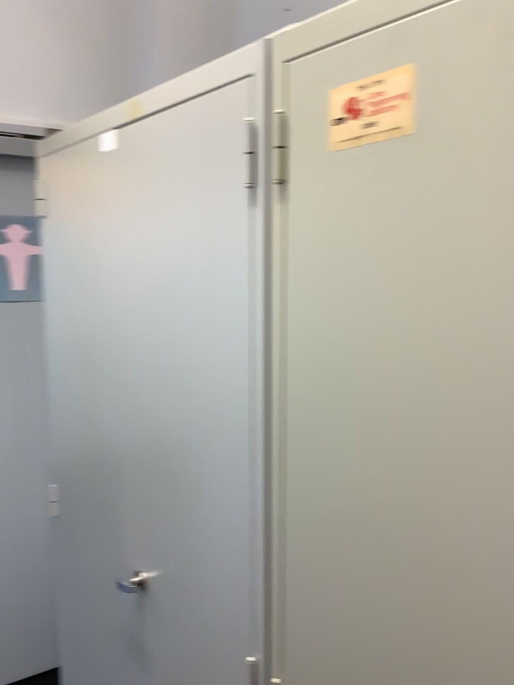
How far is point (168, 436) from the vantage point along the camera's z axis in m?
1.17

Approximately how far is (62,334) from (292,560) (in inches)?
36.9

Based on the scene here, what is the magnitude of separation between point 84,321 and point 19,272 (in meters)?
0.84

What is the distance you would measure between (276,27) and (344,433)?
60.2 inches

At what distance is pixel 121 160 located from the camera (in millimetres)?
1331

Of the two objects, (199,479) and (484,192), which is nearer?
(484,192)

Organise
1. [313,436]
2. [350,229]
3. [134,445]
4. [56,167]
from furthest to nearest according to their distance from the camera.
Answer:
[56,167] → [134,445] → [313,436] → [350,229]

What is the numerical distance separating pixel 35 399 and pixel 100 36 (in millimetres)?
1301

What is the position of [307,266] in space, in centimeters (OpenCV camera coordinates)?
(6, -10, 85)

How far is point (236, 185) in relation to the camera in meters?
0.98

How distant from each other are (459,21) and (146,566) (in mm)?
1057

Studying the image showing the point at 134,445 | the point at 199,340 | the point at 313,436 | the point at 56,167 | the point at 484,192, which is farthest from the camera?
the point at 56,167

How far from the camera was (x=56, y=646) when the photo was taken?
91.5 inches

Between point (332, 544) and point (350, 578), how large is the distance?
5cm

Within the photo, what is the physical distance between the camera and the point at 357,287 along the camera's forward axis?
0.78 metres

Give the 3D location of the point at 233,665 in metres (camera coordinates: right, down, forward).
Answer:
(-0.04, 0.54, 1.10)

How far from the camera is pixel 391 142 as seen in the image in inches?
28.0

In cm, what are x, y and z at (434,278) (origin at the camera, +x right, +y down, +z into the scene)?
(18, -7, 68)

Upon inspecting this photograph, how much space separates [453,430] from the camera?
0.68m

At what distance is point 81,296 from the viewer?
1508 mm

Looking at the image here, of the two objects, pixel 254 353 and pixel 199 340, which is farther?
pixel 199 340

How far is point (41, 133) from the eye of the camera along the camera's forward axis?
1680 millimetres

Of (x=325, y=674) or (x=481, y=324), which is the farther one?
(x=325, y=674)
